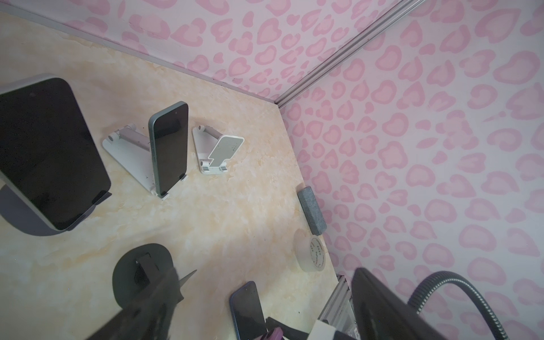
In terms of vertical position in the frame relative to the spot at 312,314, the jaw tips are further up.
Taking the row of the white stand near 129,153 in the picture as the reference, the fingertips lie below it.
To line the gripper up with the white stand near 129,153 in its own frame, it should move 23.5cm to the left and 3.7cm down.
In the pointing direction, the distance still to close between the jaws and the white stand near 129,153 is 24.2cm.
